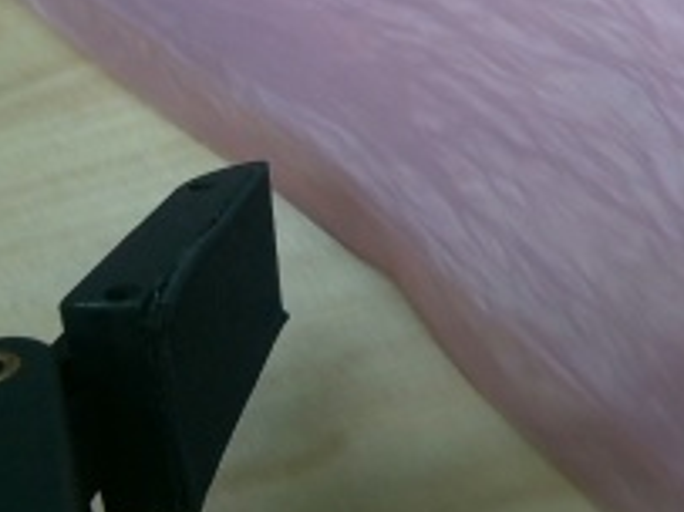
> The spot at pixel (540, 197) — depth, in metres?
Depth: 0.125m.
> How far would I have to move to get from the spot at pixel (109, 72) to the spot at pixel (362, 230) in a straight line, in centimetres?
About 5.7cm, straight-line.
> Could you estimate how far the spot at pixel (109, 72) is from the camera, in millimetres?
I'd say 141mm.
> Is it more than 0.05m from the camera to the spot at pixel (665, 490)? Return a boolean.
True
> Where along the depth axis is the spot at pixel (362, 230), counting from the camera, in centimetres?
12.7cm or so.
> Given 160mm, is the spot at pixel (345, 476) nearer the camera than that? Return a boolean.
True
